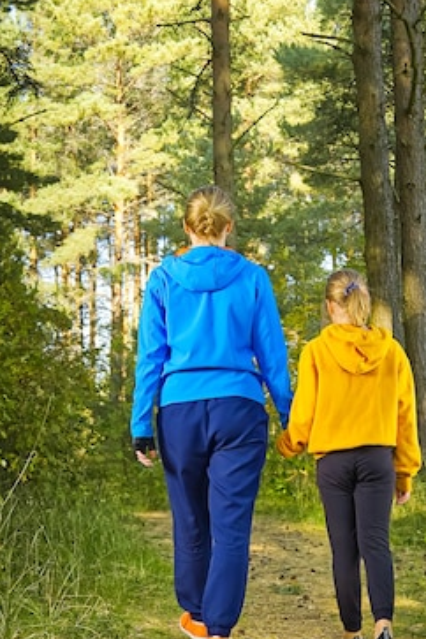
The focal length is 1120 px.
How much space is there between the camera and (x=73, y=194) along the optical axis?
34.3 metres

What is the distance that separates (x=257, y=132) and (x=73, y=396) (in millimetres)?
26057

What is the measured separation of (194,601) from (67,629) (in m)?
0.80

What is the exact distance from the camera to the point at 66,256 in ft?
118

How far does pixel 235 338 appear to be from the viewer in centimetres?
531

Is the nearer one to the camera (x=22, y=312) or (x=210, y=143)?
(x=22, y=312)

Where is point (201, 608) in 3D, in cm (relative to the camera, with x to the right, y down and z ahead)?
(-6, 145, 555)

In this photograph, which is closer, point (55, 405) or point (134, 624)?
point (134, 624)

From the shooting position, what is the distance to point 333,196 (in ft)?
114

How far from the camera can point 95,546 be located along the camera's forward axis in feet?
23.7

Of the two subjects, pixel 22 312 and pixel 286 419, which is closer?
pixel 286 419

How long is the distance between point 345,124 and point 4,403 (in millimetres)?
14393

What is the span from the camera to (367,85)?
40.5ft

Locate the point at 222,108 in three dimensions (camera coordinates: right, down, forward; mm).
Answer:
(141, -2929, 15796)

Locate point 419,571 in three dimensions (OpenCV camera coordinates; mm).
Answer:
(1483, 1805, 7892)

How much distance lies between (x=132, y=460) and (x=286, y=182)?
2468cm

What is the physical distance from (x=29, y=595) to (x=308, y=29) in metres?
33.5

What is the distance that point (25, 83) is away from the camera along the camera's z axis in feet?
55.5

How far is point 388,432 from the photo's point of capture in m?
5.30

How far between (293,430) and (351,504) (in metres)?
0.46

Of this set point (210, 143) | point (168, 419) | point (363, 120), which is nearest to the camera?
point (168, 419)

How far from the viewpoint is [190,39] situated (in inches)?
1317

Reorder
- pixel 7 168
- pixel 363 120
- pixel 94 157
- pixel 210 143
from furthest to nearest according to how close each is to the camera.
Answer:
1. pixel 94 157
2. pixel 210 143
3. pixel 7 168
4. pixel 363 120
